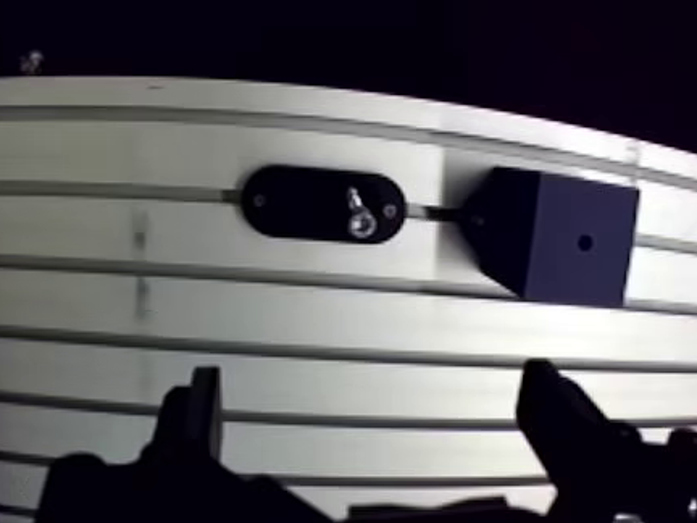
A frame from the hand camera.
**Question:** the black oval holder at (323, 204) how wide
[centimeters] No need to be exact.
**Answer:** 4

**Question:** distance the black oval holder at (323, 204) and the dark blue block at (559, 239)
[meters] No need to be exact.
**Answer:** 0.15

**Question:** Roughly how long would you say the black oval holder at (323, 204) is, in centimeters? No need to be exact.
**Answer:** 11

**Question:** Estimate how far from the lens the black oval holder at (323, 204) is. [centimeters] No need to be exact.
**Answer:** 38

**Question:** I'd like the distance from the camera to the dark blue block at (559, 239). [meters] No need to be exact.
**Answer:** 0.33

